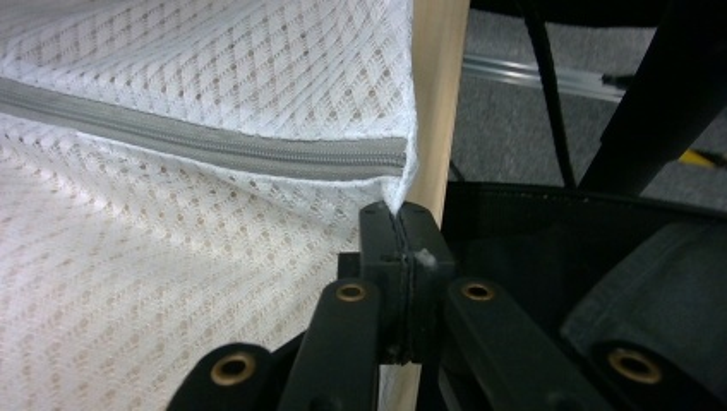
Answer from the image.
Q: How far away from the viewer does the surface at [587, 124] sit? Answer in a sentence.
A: From the viewpoint of this photo, the surface at [587, 124] is 83 centimeters away.
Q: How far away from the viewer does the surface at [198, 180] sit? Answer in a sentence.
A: From the viewpoint of this photo, the surface at [198, 180] is 15 centimeters away.
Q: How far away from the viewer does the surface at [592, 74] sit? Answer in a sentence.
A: From the viewpoint of this photo, the surface at [592, 74] is 88 centimeters away.
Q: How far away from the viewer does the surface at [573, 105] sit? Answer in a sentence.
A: From the viewpoint of this photo, the surface at [573, 105] is 86 centimeters away.
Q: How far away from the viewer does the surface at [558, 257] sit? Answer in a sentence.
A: From the viewpoint of this photo, the surface at [558, 257] is 18 centimeters away.
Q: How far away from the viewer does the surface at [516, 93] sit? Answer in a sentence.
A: From the viewpoint of this photo, the surface at [516, 93] is 92 centimeters away.
